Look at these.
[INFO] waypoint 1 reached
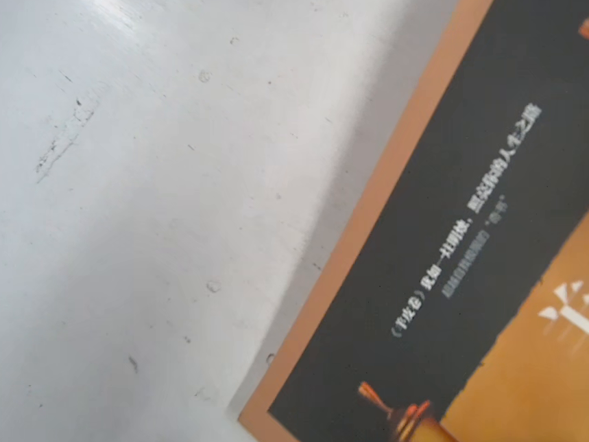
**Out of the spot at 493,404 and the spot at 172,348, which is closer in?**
the spot at 493,404

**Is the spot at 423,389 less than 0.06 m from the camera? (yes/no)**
no

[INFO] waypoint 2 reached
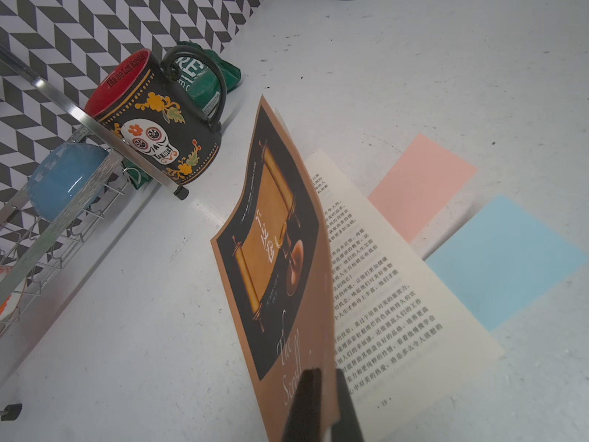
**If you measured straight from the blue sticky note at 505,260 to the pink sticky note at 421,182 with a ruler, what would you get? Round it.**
0.07 m

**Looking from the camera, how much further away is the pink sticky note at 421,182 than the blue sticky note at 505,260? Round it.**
0.05 m

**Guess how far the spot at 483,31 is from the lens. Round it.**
0.24 m

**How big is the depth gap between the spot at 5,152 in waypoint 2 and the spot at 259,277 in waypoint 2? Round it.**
0.16 m

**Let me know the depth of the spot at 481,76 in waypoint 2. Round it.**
0.21 m

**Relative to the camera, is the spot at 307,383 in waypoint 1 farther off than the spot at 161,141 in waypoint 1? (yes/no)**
no

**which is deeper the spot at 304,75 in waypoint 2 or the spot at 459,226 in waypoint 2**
the spot at 304,75 in waypoint 2

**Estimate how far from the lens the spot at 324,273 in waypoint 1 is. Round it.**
0.15 m

